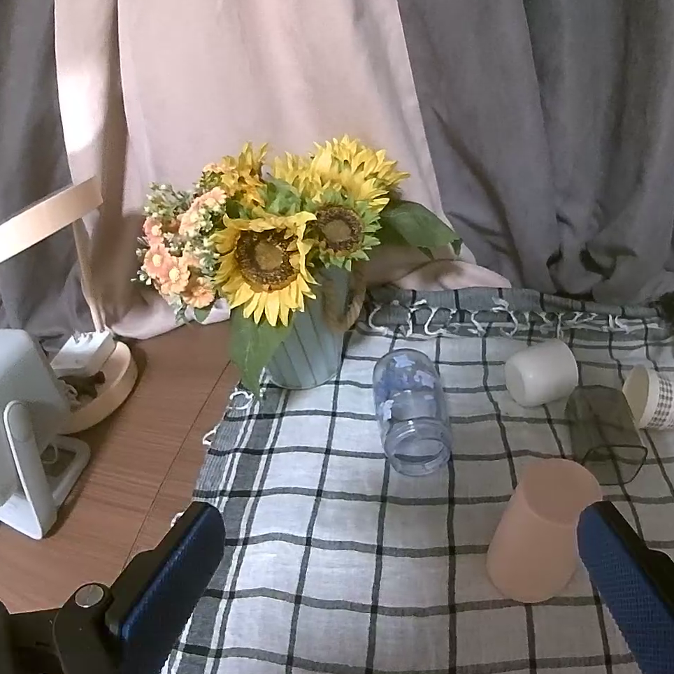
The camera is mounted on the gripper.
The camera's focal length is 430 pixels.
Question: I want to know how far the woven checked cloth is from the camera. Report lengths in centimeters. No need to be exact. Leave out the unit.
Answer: 26

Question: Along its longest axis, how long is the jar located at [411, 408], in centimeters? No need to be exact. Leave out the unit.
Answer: 13

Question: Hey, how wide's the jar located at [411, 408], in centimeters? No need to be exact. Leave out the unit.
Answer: 7

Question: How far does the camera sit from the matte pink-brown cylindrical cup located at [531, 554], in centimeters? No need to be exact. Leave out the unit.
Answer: 26

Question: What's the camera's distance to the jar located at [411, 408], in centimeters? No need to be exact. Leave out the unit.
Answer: 39

